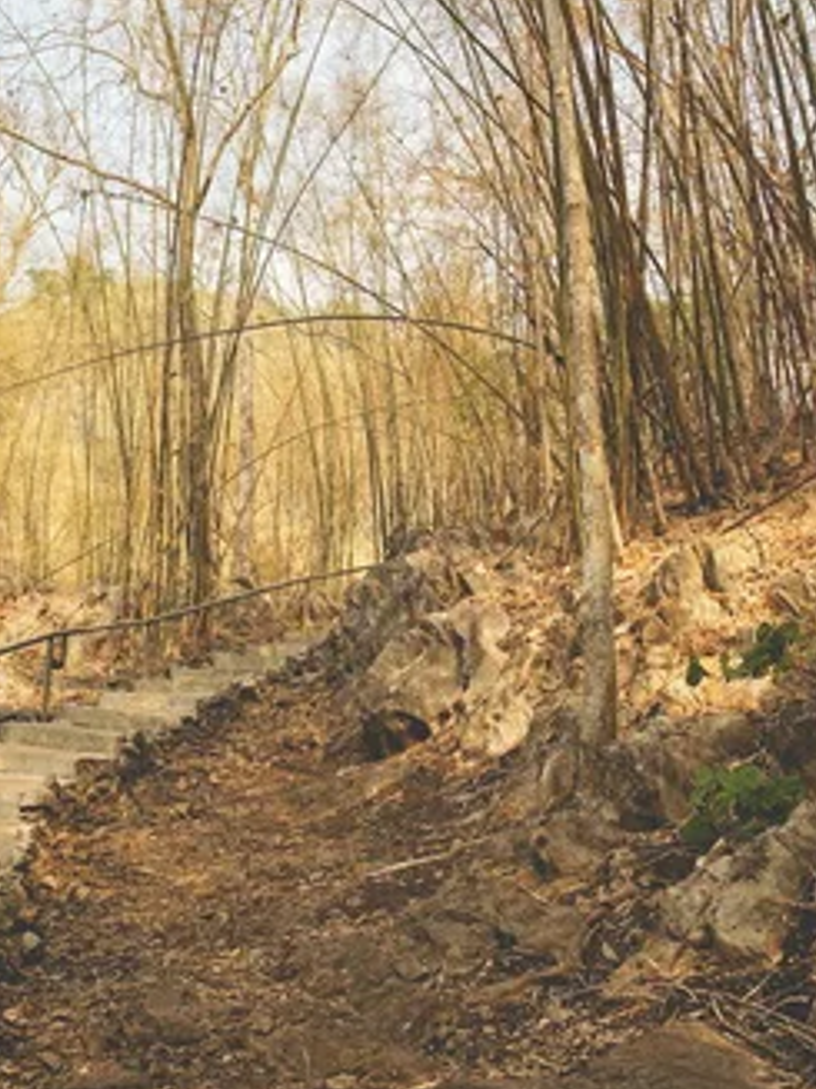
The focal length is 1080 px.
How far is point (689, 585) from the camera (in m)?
3.279
